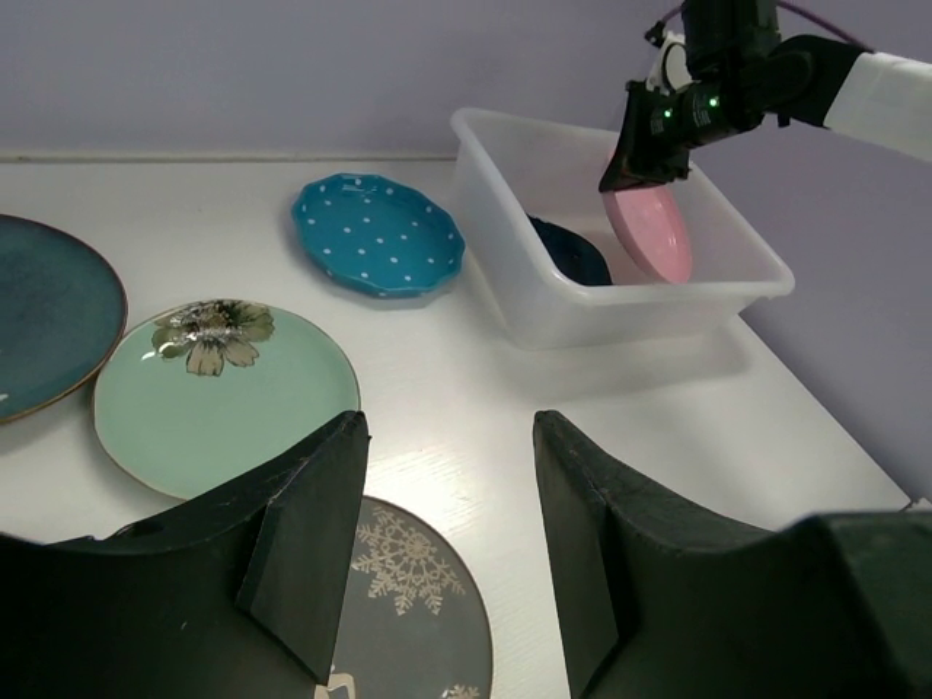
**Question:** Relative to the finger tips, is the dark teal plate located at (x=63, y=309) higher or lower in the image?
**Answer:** Higher.

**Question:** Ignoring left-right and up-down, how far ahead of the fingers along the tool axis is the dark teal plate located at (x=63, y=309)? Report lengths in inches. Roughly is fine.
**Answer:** 9 in.

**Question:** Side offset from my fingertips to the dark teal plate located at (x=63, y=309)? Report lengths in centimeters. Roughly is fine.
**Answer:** Left: 32 cm.

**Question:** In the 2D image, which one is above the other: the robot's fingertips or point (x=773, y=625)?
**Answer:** The robot's fingertips.

